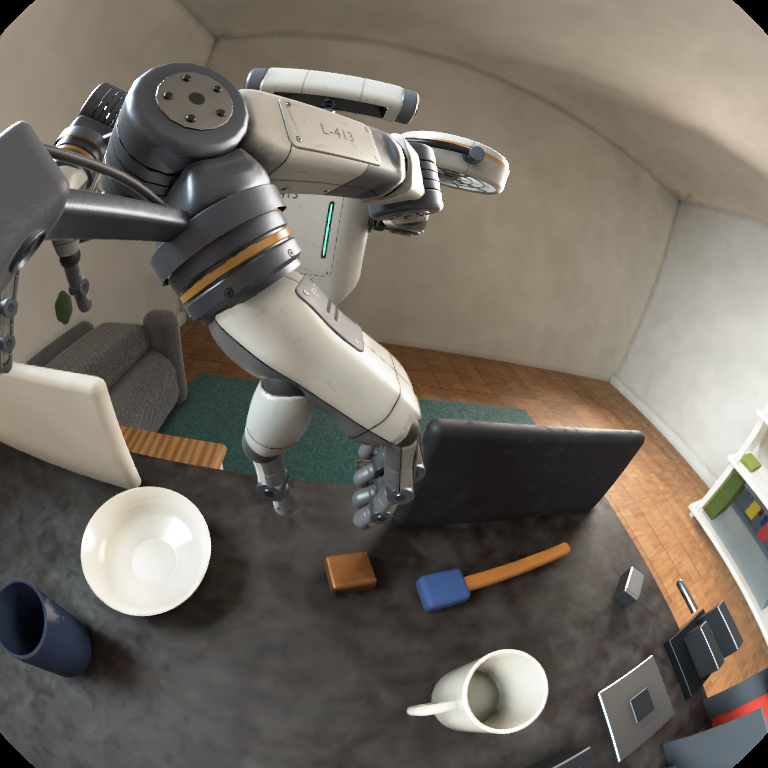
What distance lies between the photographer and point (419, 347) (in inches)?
116.26

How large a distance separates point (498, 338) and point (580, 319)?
1061 mm

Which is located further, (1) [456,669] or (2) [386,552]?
(2) [386,552]

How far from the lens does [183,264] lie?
9.4 centimetres

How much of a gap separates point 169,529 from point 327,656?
254mm

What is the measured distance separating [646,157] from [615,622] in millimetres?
3804

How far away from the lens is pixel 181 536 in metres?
0.311

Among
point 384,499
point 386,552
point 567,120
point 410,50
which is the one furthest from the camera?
point 567,120

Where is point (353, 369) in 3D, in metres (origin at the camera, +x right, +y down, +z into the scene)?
(-0.012, -0.006, 0.127)

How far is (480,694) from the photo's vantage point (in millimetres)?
215

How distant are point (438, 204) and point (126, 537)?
1.804 feet

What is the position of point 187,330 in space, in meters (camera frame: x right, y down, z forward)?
(-1.737, -0.473, 2.364)

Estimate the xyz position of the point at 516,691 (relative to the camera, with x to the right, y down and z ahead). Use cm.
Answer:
(14.0, 32.5, 19.3)

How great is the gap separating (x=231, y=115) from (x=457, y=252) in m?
2.710

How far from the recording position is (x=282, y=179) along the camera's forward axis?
142 millimetres

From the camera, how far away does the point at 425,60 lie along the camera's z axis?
5.023ft

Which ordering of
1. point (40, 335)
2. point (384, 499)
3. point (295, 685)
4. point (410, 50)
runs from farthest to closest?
point (410, 50), point (40, 335), point (295, 685), point (384, 499)

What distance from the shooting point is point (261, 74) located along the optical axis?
30.6 cm

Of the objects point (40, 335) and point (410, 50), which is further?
point (410, 50)

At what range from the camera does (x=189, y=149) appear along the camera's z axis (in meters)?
0.074

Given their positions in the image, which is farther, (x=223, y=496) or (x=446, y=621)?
(x=223, y=496)

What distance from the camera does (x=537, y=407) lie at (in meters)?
2.425

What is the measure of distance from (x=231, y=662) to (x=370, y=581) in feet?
0.633
